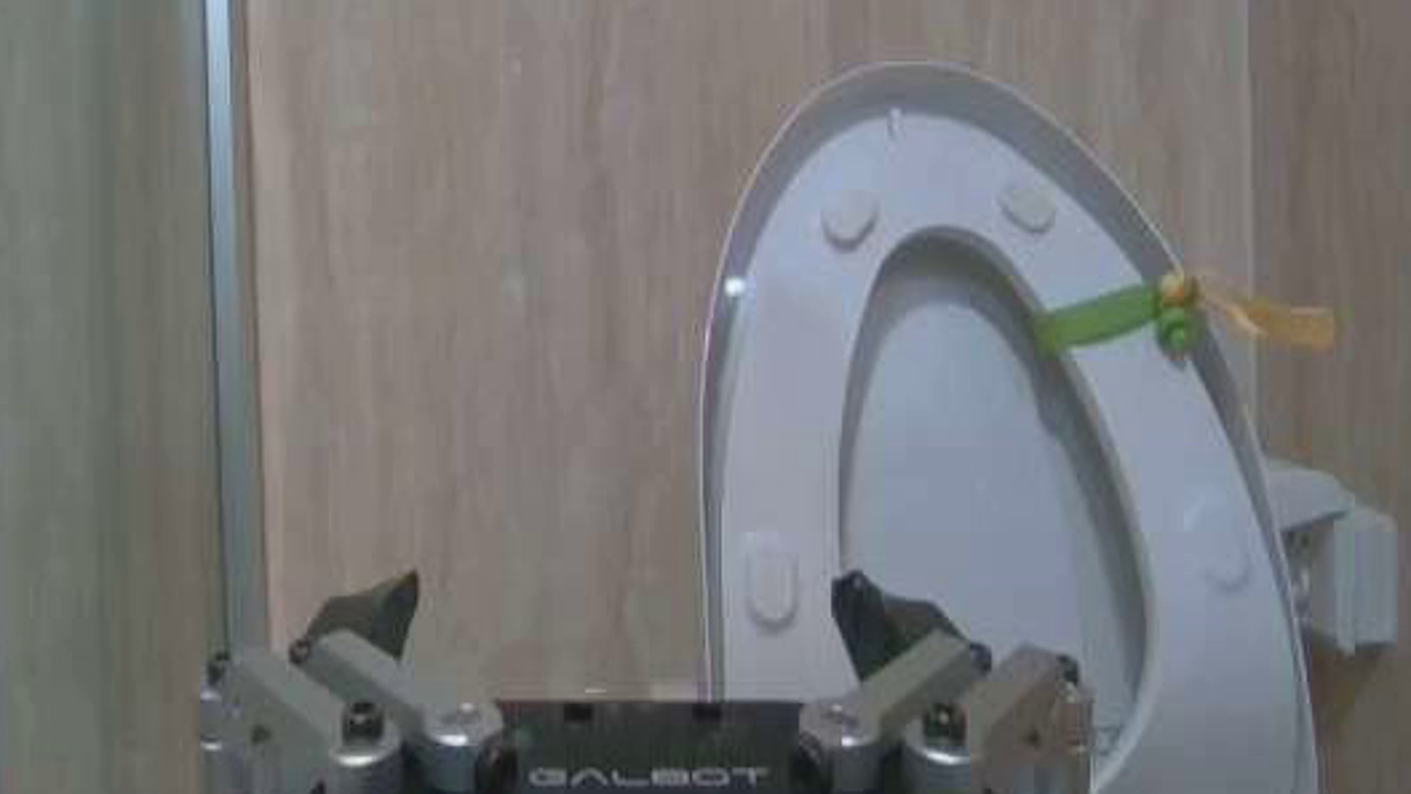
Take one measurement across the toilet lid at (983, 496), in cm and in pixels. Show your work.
Actual size ≈ 36.6 cm
Edge pixels: (707, 505), (1260, 489)
Size in pixels = √((1260 - 707)² + (505 - 489)²) = 553 px
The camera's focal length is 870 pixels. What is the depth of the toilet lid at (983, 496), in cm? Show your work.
Depth = focal length · actual size / size in pixels = 870 · 36.6 / 553 = 57.6 cm
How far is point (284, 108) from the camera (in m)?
0.933
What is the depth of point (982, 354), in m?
0.639
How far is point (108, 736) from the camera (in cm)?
73.4
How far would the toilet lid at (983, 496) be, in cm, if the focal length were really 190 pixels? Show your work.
Depth = focal length · actual size / size in pixels = 190 · 36.6 / 553 = 12.6 cm
